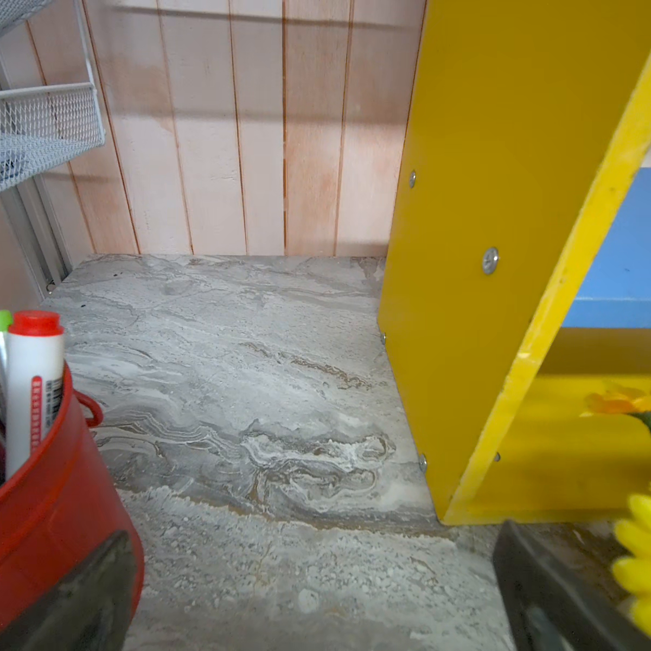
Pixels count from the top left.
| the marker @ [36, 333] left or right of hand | left |
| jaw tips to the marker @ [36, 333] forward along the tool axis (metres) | 0.043 |
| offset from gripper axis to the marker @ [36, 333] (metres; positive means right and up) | -0.090, 0.035 |
